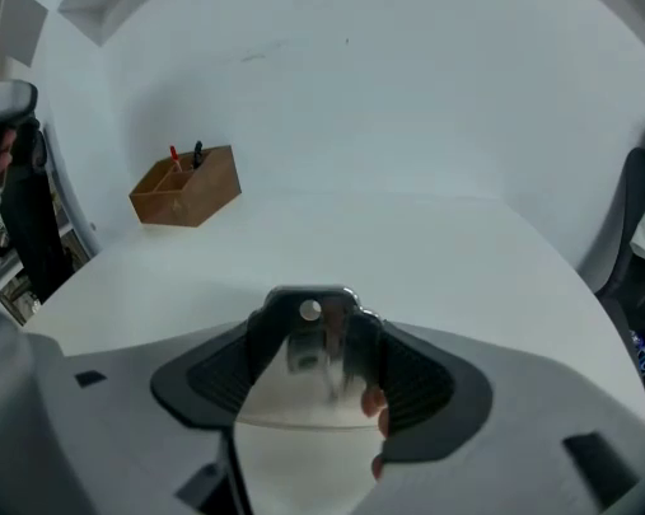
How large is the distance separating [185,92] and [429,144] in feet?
1.743

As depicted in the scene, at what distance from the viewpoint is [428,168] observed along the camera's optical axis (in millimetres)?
318

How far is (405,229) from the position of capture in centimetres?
29.9

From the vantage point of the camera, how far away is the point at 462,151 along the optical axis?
0.922ft

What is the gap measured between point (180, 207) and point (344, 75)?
0.366 meters

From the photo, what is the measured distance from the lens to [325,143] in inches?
12.66

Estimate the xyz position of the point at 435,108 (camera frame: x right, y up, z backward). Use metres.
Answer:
(0.200, 0.248, -0.244)

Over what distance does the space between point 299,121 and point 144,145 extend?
19.12 inches

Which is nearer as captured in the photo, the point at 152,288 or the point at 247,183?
the point at 152,288

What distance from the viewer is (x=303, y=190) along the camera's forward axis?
392mm

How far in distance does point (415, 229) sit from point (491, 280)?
13.8cm

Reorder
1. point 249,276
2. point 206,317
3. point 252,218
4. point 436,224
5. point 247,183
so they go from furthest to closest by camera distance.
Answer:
point 247,183
point 252,218
point 436,224
point 249,276
point 206,317

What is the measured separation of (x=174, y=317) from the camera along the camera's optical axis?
21.8 cm

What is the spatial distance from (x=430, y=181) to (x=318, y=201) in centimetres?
22.8

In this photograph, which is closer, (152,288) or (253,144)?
(152,288)

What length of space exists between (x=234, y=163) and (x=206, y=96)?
0.540 feet

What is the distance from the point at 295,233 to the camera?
1.017ft

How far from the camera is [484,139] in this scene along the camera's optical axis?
0.834ft

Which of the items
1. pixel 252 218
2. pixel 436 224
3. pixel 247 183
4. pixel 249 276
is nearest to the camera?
pixel 249 276

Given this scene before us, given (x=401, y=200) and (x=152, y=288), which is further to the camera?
(x=401, y=200)

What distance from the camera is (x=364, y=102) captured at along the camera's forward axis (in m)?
0.262

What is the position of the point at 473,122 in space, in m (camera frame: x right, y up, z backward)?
(0.276, 0.229, -0.241)

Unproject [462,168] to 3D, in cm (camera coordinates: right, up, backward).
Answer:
(27.4, 16.3, -30.1)
